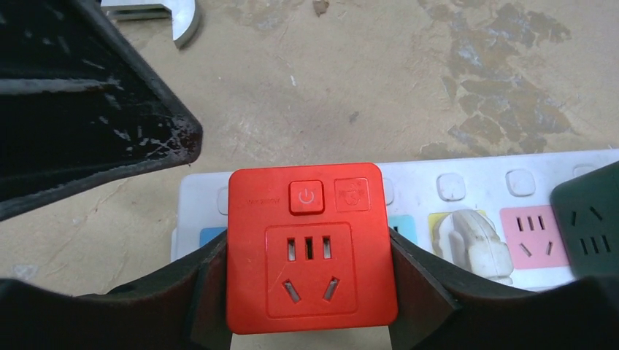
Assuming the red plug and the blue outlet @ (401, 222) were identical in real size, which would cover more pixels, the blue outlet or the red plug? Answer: The red plug.
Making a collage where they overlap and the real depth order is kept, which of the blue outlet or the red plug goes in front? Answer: The red plug.
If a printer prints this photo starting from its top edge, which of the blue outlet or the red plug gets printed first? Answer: The blue outlet.
